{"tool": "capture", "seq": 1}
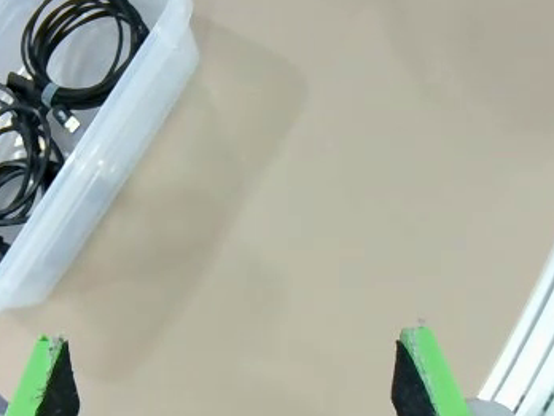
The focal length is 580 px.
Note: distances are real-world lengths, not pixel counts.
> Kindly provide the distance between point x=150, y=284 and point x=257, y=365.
about 11.8 centimetres
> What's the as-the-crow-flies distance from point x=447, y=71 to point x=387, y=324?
about 22.5 centimetres
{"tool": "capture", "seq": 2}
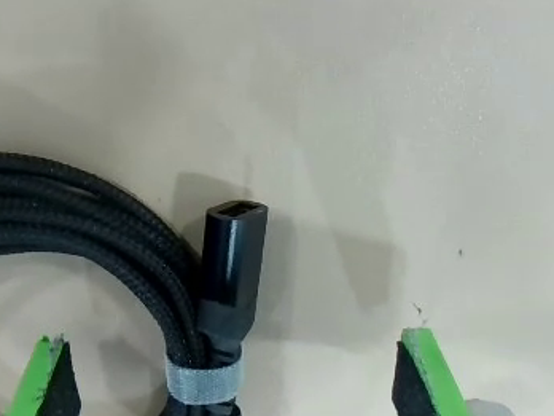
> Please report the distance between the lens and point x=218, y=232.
about 12.6 centimetres
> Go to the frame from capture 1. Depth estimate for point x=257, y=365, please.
about 46.6 centimetres
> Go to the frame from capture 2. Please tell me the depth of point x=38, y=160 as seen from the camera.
about 12.8 centimetres
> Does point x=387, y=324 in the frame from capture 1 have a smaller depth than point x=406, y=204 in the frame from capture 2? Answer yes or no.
no
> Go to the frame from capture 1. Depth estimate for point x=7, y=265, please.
about 39.8 centimetres
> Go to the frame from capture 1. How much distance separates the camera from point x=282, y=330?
about 46.9 centimetres
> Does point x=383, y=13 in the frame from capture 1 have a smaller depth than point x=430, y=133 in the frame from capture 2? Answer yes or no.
no
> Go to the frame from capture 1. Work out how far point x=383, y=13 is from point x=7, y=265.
about 39.1 centimetres
